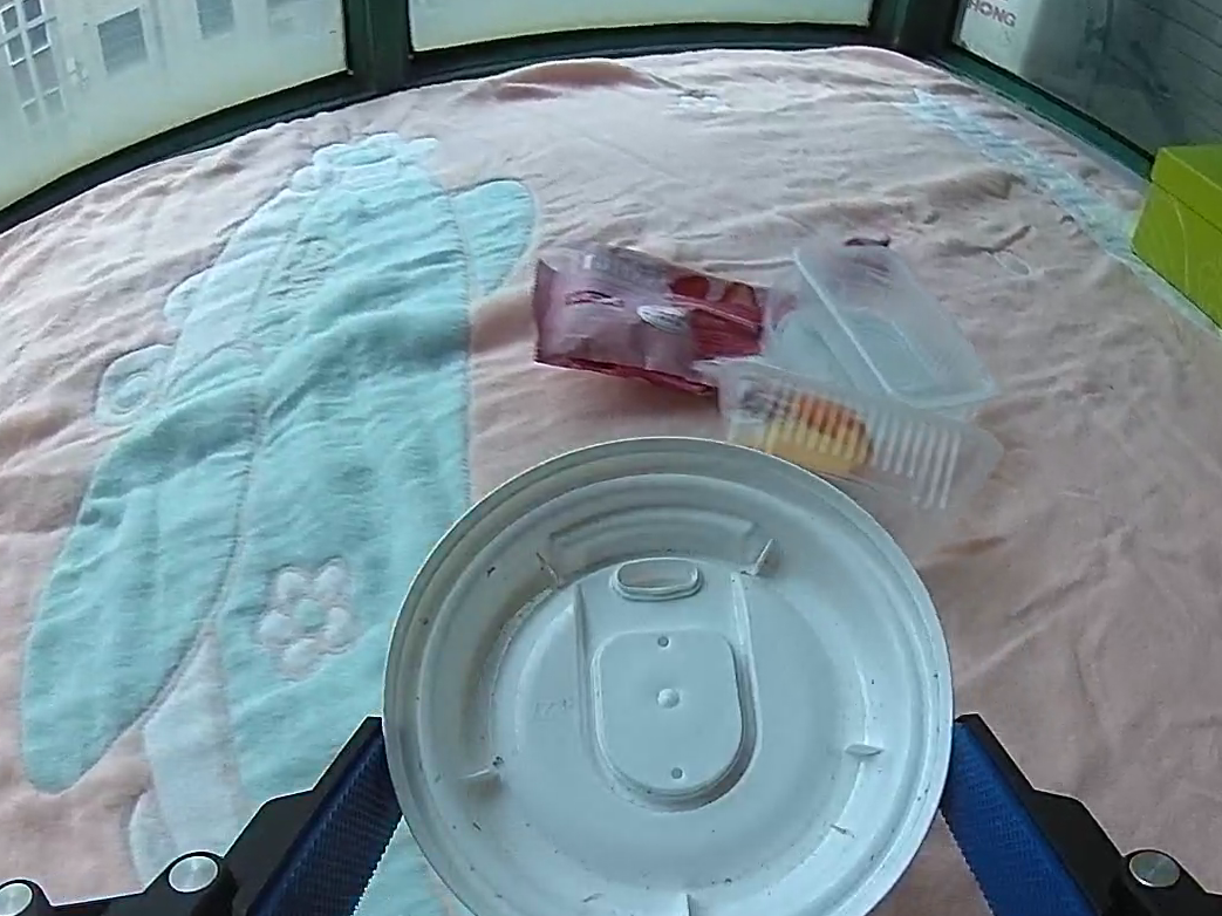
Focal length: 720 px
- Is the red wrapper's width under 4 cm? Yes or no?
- no
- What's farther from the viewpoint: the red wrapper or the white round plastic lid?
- the red wrapper
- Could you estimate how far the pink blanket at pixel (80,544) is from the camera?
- 20.8 cm
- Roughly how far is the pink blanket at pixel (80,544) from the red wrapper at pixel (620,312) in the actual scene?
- 23.0 cm
